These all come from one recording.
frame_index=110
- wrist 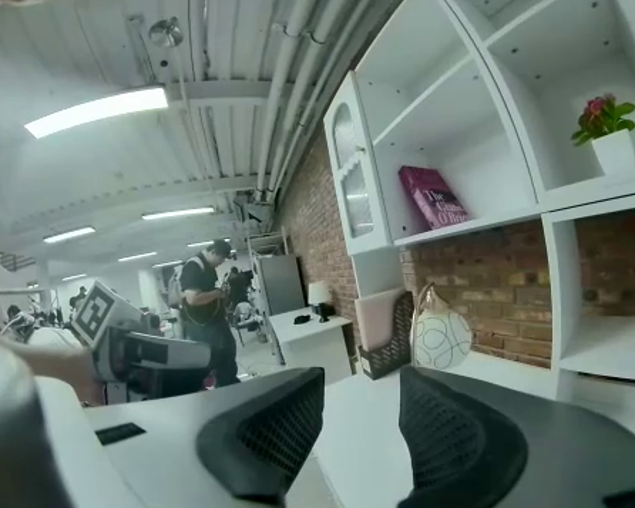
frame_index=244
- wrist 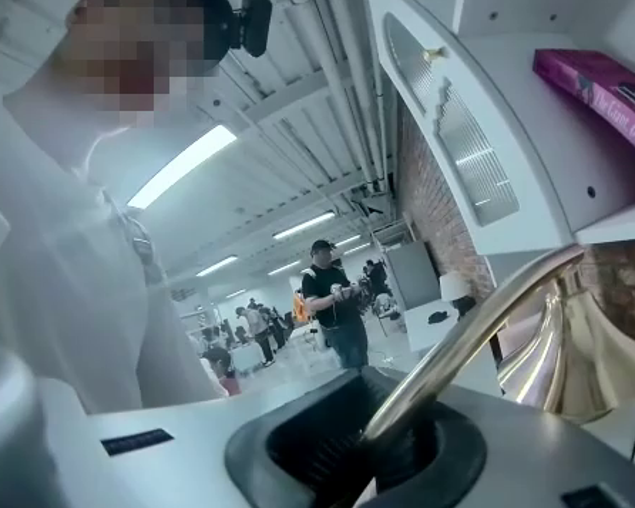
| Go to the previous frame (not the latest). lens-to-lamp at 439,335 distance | 34.9 cm |
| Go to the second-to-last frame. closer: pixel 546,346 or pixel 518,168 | Pixel 518,168 |
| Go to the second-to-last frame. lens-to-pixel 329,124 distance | 87.8 cm |
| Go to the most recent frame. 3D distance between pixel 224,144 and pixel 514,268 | 178.5 cm |
